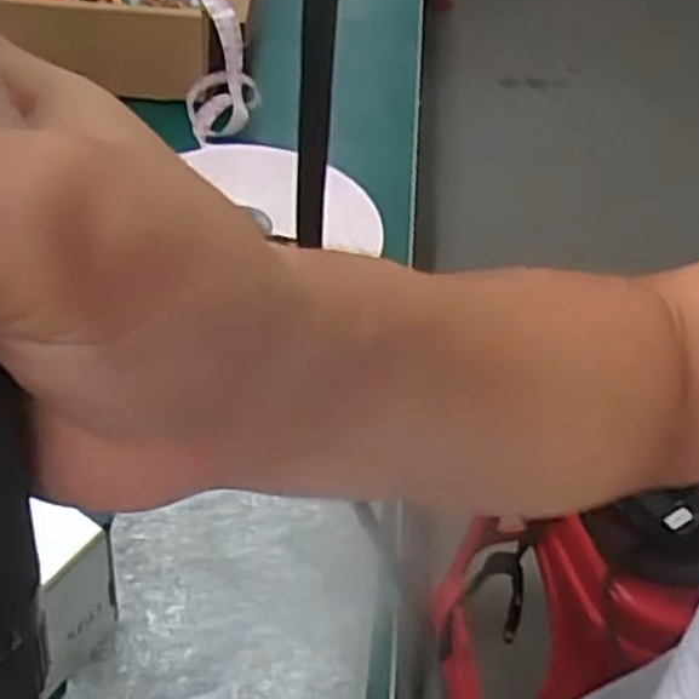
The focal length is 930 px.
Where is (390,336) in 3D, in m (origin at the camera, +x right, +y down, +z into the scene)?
(0.009, -0.003, 0.201)

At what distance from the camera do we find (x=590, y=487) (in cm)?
31.3

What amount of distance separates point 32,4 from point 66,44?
1.67 inches

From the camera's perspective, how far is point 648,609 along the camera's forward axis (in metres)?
0.77

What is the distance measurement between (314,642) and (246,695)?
0.04 meters

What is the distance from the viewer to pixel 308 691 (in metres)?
0.39

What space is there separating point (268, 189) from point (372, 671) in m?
0.35

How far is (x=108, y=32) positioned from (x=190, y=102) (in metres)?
0.08

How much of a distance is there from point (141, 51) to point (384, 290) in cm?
54.8

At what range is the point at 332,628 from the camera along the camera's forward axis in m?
0.40

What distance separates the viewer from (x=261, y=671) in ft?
1.27

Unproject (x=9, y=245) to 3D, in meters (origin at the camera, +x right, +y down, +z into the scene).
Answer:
(-0.038, -0.012, 0.101)

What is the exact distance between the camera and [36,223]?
0.338 ft

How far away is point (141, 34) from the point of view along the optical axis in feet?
2.17

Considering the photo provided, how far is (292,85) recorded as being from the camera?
78.1 centimetres

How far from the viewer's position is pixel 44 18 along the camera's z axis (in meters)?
0.65

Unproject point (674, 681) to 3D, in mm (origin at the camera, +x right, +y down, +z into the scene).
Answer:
(106, 109, 316)
